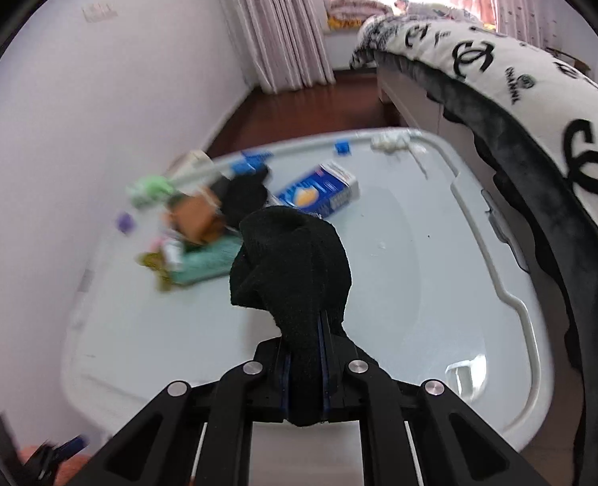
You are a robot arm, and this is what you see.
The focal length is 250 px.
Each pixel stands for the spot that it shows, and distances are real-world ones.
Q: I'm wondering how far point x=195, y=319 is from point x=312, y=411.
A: Somewhere around 20.3 centimeters.
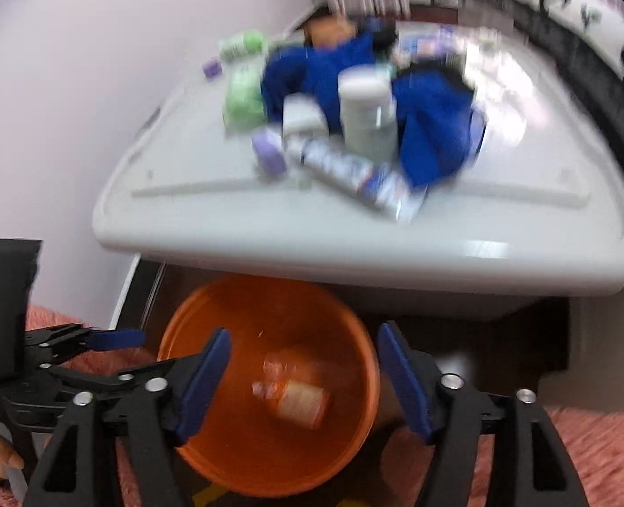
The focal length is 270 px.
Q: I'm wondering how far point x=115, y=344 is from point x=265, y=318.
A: Somewhere around 20.6 centimeters.
